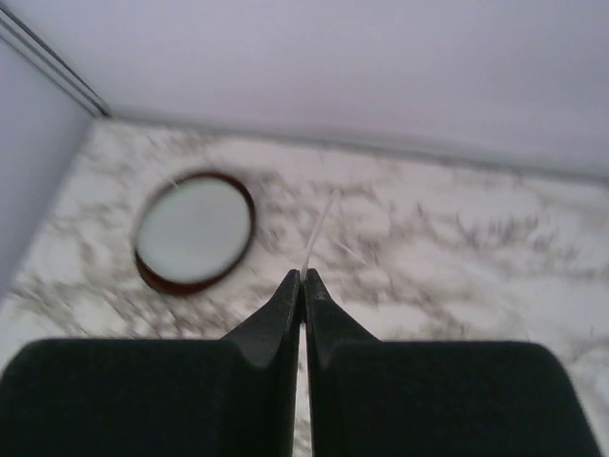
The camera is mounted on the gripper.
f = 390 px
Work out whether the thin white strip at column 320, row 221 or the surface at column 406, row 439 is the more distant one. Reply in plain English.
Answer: Between the surface at column 406, row 439 and the thin white strip at column 320, row 221, the one that lies farther from the camera is the thin white strip at column 320, row 221.
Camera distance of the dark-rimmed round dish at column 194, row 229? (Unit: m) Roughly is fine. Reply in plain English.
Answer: The dark-rimmed round dish at column 194, row 229 appears at a camera distance of 0.58 metres.
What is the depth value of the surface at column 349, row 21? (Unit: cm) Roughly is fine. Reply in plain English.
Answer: In this image, the depth of the surface at column 349, row 21 is roughly 43 centimetres.
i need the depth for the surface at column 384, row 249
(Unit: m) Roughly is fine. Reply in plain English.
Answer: From where the picture was taken, the surface at column 384, row 249 is about 0.52 metres away.
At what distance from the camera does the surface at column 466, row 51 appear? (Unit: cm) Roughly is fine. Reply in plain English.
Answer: Measured from the camera, the surface at column 466, row 51 is 41 centimetres away.
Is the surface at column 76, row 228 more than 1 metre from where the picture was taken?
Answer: No
